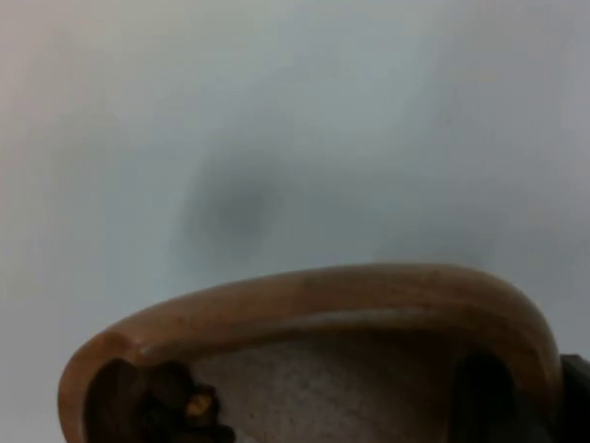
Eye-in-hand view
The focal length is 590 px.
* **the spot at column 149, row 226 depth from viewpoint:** 21.2 centimeters.
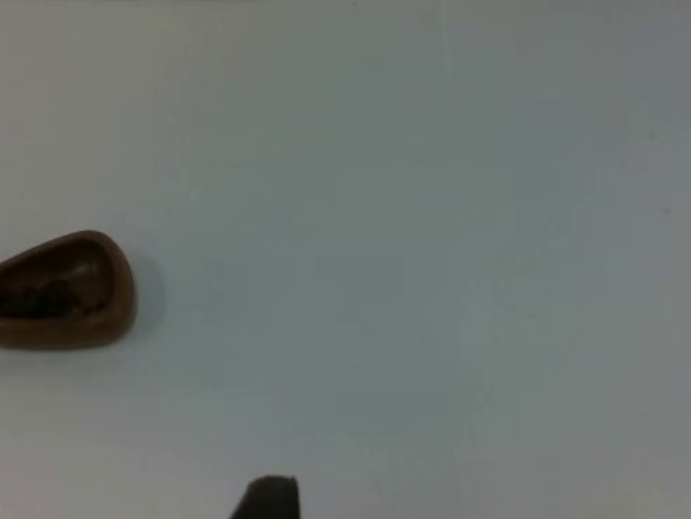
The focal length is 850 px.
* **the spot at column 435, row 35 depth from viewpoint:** 68.7 centimeters.
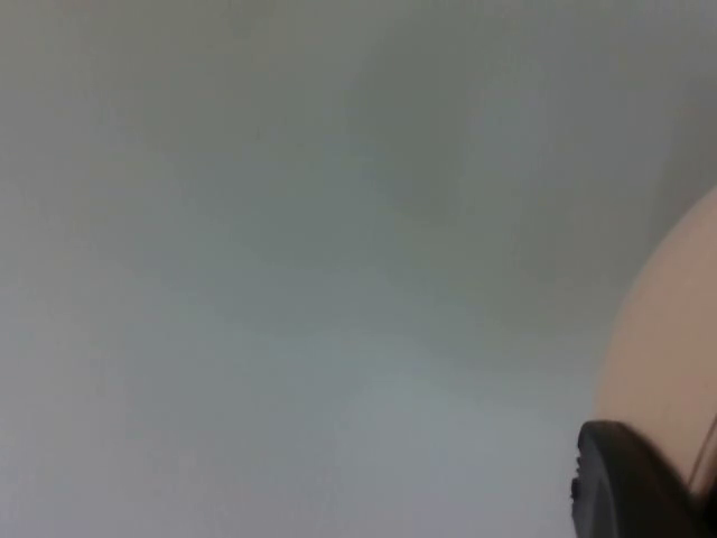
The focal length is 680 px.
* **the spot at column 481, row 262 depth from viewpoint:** 26.1 centimeters.
